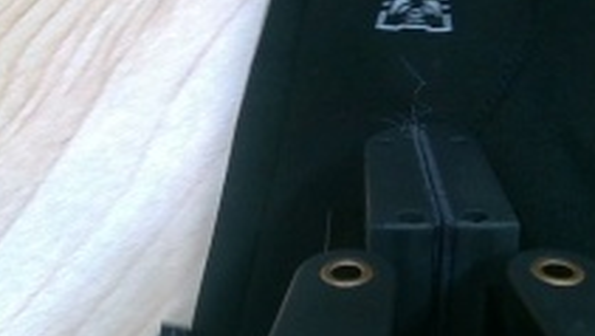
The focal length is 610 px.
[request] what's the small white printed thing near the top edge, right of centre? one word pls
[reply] Logo
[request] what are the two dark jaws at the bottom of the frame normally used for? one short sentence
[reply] They are used to grip and hold objects.
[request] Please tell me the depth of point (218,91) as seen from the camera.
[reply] 14.7 cm
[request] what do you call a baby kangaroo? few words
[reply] A joey
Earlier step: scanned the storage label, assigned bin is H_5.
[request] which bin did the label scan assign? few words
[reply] Bin H_5
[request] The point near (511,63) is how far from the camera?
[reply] 12.0 cm
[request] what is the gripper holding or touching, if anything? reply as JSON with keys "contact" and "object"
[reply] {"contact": true, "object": "black fabric"}
